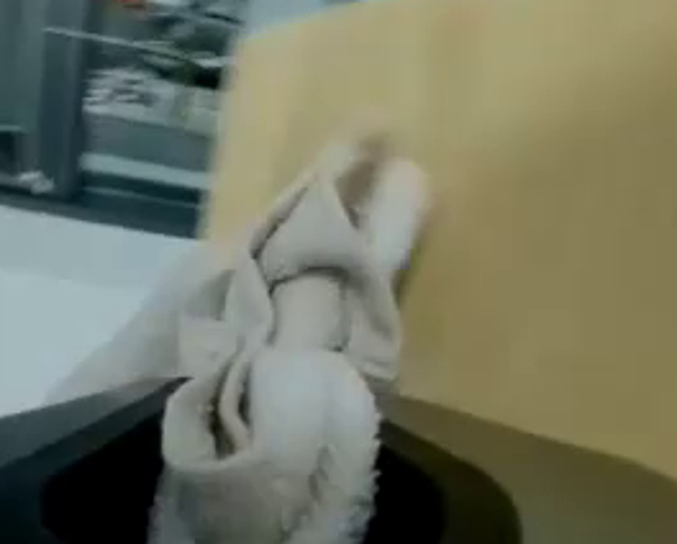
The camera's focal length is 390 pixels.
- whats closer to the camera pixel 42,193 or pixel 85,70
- Pixel 85,70
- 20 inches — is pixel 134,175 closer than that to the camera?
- Nope
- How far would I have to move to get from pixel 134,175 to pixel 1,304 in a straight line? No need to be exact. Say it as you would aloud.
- Twenty-two inches
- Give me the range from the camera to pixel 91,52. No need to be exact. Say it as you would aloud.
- Twenty-five inches
